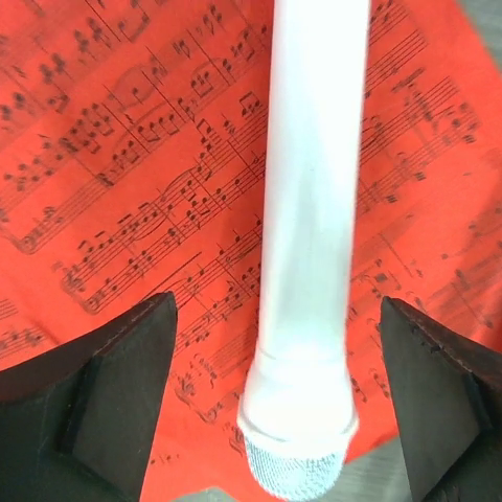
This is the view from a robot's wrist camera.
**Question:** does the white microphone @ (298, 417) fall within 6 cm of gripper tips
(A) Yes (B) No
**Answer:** (A) Yes

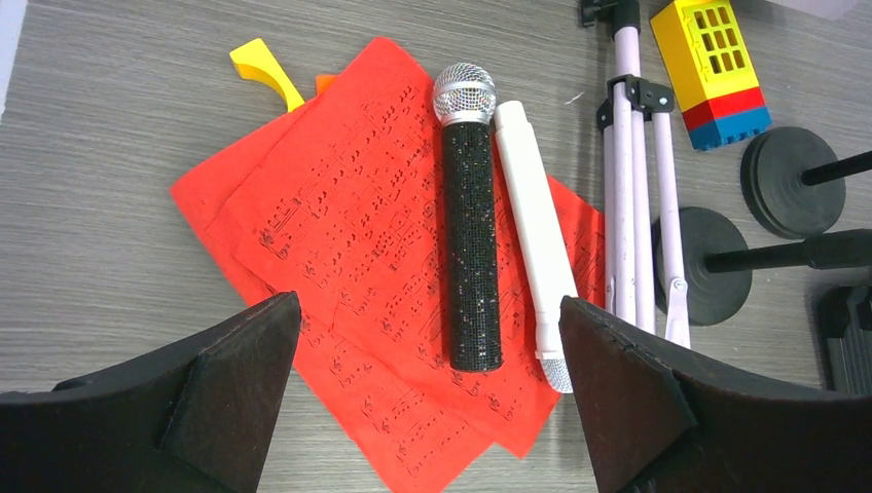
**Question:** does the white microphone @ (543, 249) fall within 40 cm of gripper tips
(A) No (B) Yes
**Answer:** (B) Yes

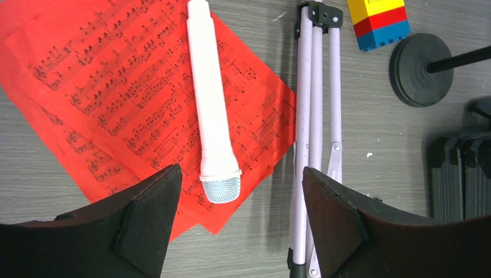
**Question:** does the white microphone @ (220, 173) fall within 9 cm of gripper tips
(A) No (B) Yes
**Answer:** (A) No

